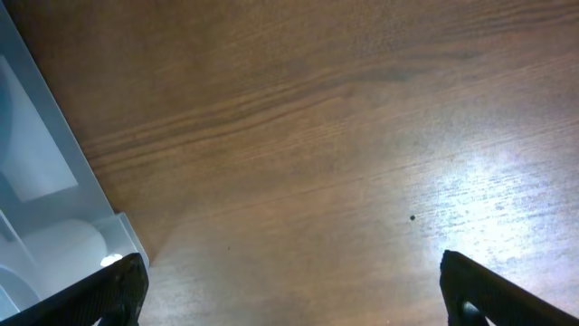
Input: Please determine whether the surface at column 90, row 57 is closer to the camera than the surface at column 28, row 204.
Output: yes
Input: i need the depth for the surface at column 94, row 140
In centimetres, please.
Output: 27.0 cm
Input: Estimate, in the real 3D scene, the distance from the surface at column 267, row 280 to the surface at column 303, row 191. In centimetres, please.
Output: 10.7 cm
Input: At what distance from the camera does the surface at column 417, row 215 appear? In centimetres, please.
Output: 26.7 cm
